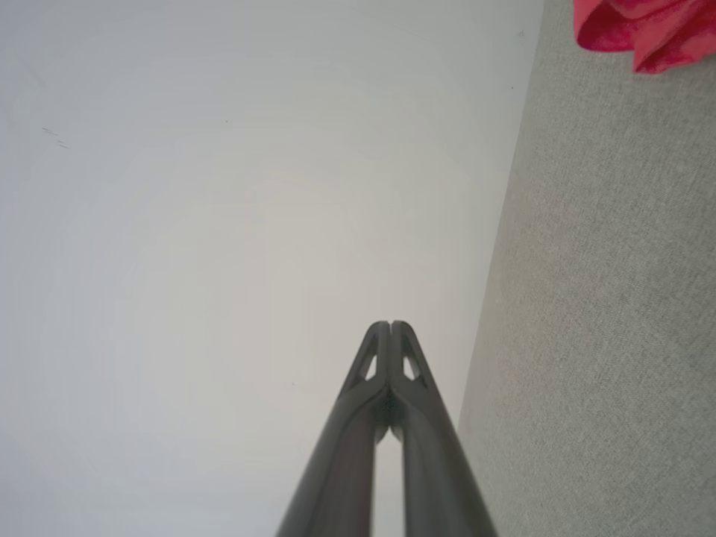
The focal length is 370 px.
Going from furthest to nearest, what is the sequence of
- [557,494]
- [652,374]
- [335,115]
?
[335,115] > [557,494] > [652,374]

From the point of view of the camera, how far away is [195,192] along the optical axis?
57.4cm

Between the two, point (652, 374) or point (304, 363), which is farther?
point (304, 363)

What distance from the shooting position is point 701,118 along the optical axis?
137 mm

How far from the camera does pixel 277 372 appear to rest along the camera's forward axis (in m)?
0.67

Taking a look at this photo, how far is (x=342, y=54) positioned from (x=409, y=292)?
0.36 m

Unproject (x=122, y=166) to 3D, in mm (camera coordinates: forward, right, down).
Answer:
(561, -338, -146)

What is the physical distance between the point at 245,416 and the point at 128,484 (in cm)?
31.4

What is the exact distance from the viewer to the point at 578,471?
0.661 feet

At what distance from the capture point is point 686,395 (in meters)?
0.13

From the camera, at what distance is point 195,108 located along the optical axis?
0.54m

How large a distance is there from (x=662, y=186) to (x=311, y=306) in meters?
0.52

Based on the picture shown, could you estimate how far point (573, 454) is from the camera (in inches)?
8.20

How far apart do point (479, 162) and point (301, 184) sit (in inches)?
10.84

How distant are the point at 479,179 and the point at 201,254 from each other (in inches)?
17.93

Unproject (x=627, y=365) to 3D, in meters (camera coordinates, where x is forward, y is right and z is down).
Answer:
(0.166, 0.133, 0.048)

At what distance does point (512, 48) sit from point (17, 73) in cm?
66.5

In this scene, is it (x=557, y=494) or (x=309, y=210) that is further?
(x=309, y=210)

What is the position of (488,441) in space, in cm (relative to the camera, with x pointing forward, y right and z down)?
(36.9, 13.9, 18.4)

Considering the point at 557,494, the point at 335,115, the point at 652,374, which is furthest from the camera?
the point at 335,115

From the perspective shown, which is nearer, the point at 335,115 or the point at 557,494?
the point at 557,494

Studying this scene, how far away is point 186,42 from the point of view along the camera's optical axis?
0.51 m

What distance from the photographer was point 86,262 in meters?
0.60
